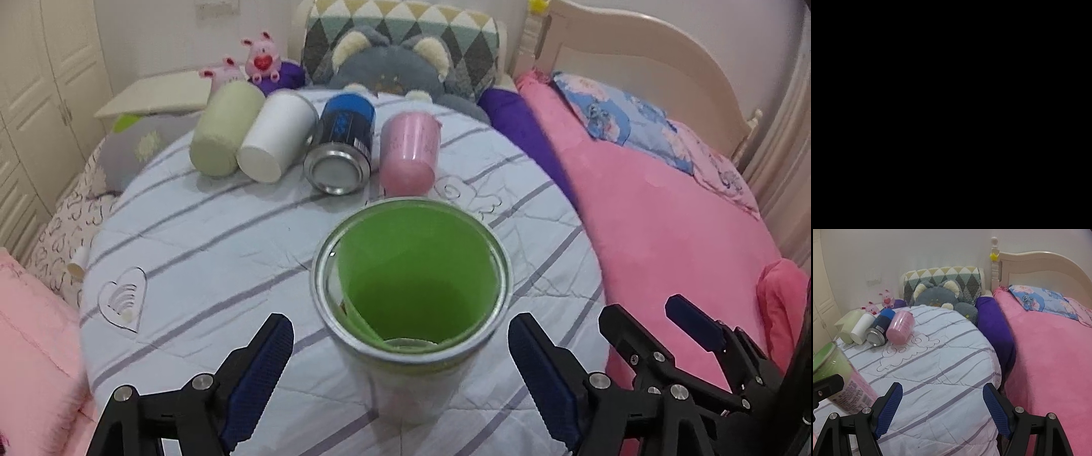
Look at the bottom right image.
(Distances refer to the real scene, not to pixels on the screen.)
**Question:** What's the straight distance from the spot at pixel (x=882, y=446) over to the spot at pixel (x=962, y=409)? Tell me briefly.
**Answer:** Roughly 5.3 in in a straight line.

**Question:** Please identify which of the spot at pixel (x=973, y=385) and the spot at pixel (x=882, y=446) is nearest the camera. Tell me briefly.
**Answer:** The spot at pixel (x=882, y=446) is closer.

**Question:** How much further from the camera does the spot at pixel (x=923, y=253) appear to be than the spot at pixel (x=986, y=310)? Tell me briefly.
**Answer:** 8.4 in behind.

